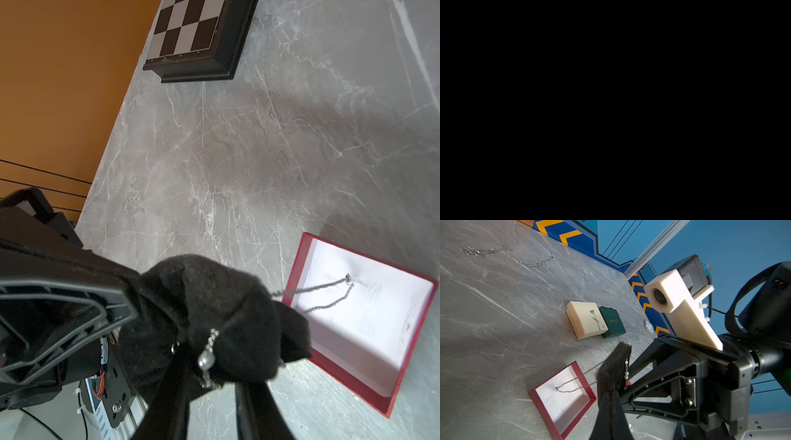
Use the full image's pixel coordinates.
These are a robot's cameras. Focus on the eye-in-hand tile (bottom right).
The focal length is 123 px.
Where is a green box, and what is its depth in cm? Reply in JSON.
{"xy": [613, 322], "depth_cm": 38.4}
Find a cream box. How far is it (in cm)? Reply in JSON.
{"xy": [589, 319], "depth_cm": 31.6}
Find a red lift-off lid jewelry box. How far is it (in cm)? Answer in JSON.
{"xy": [542, 408], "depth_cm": 18.1}
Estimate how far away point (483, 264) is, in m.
0.23
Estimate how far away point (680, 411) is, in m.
0.12
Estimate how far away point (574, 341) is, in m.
0.30
